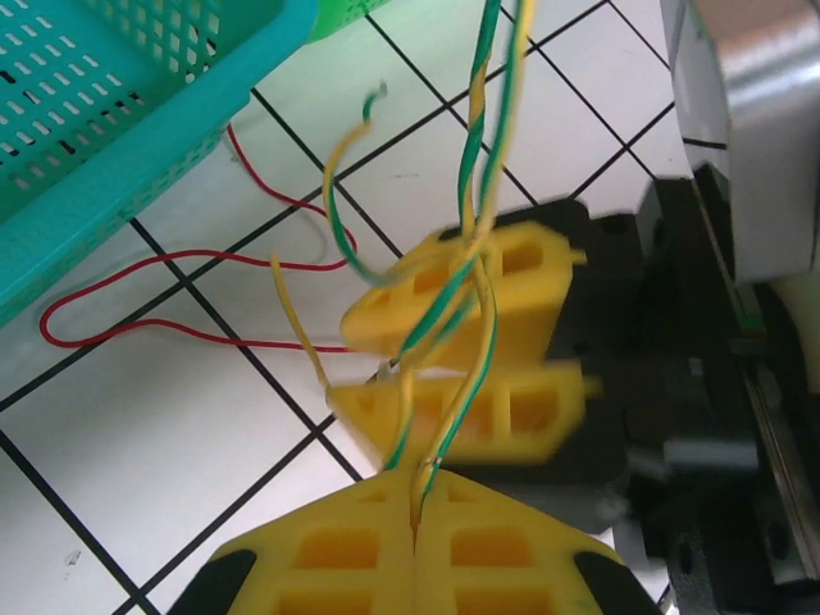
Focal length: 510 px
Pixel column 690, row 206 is 178 mm above the table.
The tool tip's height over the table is 166 mm.
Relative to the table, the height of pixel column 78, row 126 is 0 mm.
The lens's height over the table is 260 mm.
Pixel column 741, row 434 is 191 mm above the table.
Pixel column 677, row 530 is 165 mm above the table.
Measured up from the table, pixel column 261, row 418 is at 0 mm.
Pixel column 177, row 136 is 104 mm above the table.
